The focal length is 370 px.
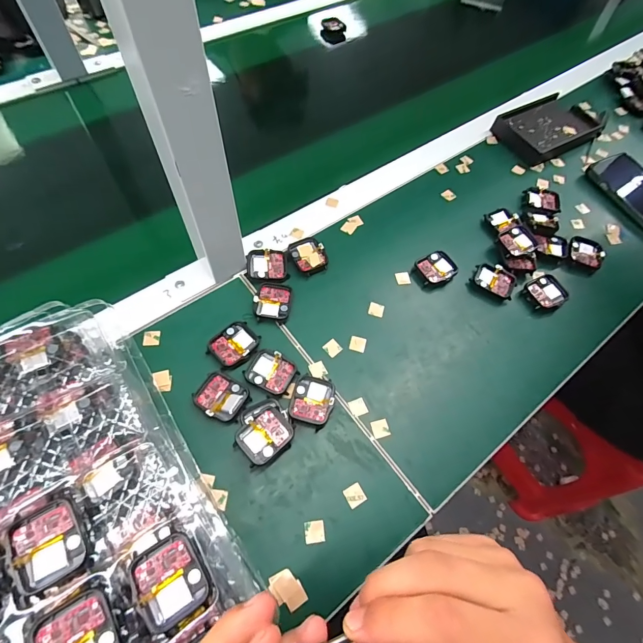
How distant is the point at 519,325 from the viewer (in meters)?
0.409

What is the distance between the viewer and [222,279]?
1.310ft

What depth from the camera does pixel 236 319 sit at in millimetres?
382

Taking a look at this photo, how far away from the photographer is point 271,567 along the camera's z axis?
0.291m

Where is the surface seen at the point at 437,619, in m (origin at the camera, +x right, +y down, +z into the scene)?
(0.048, 0.125, 0.157)

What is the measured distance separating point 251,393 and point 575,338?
1.156 ft

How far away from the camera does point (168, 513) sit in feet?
0.801

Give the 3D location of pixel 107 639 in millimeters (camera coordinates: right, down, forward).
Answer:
(-119, 177, 208)

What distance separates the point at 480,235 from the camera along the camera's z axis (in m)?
0.458

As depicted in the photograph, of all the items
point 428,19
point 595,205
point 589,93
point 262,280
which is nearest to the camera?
point 262,280

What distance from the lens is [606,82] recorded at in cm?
61.5

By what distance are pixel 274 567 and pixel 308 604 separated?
3.5cm

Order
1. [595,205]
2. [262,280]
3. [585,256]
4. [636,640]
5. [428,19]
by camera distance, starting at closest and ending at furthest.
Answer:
[262,280], [585,256], [595,205], [636,640], [428,19]

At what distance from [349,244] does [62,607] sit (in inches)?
15.19

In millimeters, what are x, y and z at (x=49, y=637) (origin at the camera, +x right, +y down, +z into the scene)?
(-145, 169, 200)

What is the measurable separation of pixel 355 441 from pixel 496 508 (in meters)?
0.880

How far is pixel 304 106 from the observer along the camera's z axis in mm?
1106

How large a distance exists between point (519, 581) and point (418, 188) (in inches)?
17.35

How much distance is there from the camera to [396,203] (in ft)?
1.581

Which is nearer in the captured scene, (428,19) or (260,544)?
(260,544)

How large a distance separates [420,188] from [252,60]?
85.3cm

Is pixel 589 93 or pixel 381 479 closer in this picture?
pixel 381 479
